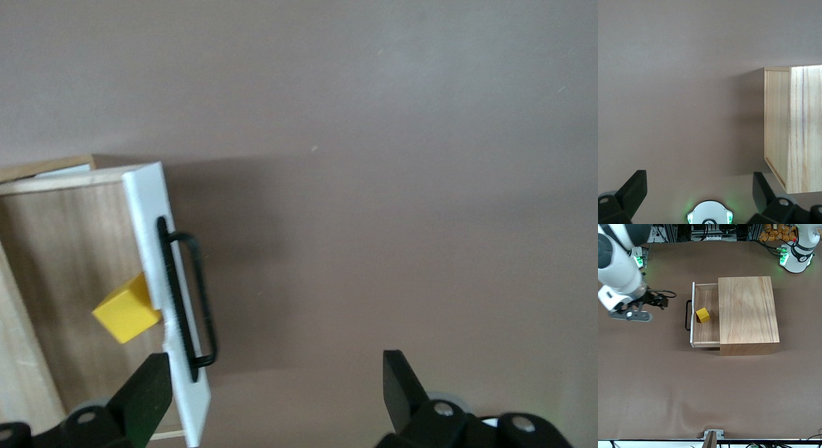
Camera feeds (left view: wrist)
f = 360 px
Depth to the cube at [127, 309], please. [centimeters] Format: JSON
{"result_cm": 39.1}

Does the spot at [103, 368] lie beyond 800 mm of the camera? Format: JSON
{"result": false}

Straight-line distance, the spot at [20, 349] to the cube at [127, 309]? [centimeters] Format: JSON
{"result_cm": 10.0}

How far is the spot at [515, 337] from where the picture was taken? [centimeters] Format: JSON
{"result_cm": 59.5}

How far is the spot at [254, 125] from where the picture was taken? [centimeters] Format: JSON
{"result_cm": 50.1}

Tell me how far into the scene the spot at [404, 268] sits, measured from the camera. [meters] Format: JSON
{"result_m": 0.561}

